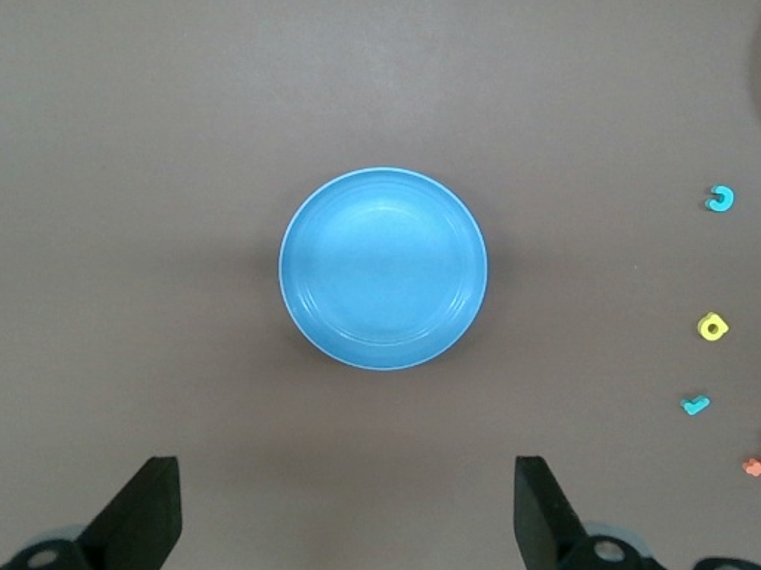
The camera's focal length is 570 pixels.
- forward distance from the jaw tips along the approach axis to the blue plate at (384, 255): 39.8 centimetres
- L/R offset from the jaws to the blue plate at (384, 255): right 1.0 centimetres
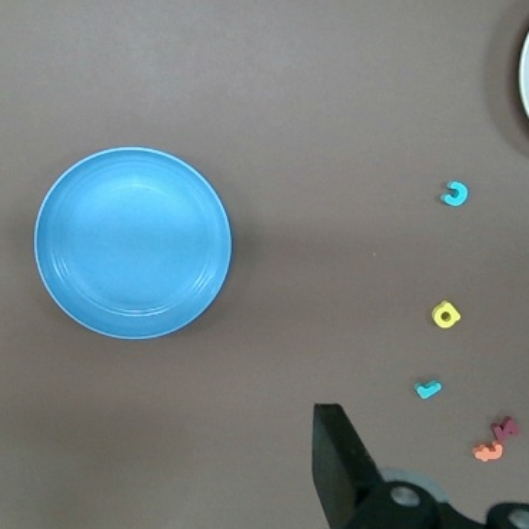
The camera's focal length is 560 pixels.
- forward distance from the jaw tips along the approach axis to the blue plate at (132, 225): 41.3 centimetres
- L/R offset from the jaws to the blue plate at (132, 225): left 4.6 centimetres
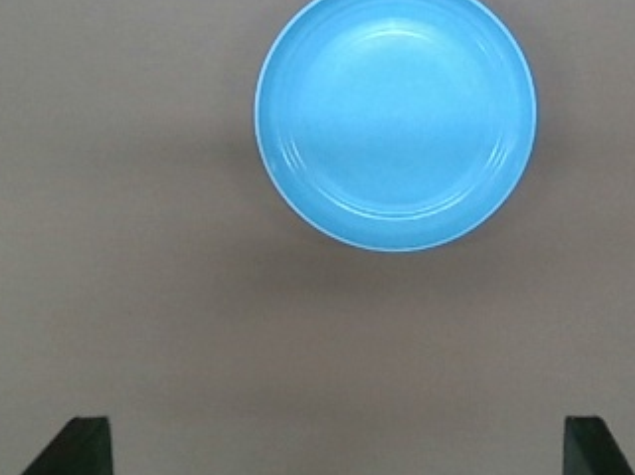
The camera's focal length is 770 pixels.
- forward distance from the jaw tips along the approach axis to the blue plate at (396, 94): 40.0 centimetres
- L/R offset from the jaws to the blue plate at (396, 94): right 1.6 centimetres
